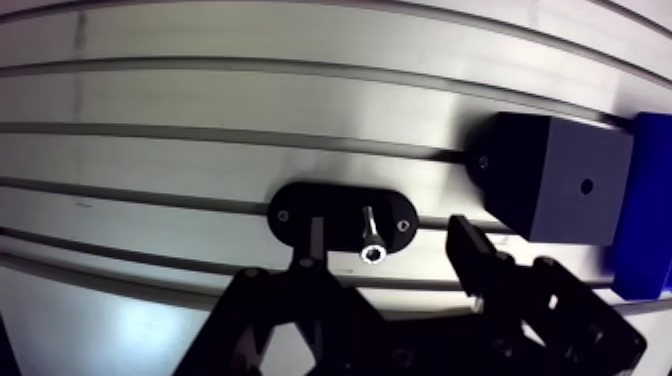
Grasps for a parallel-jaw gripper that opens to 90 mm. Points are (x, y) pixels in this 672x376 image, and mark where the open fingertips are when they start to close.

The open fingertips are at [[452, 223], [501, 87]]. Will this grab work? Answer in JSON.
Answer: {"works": false, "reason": "misses"}

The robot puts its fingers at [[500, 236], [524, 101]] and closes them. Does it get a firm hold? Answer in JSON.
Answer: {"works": true}

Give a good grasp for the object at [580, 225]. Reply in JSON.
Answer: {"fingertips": [[517, 238], [555, 108]]}

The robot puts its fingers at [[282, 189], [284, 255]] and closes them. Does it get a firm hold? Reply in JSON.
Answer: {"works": false, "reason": "finger_hits_object"}

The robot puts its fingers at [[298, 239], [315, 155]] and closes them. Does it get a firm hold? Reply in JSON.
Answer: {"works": false, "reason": "slips"}

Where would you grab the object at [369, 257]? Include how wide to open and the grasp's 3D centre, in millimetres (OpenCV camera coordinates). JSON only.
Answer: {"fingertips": [[354, 274], [362, 181]], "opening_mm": 64, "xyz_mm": [24, 24, 246]}

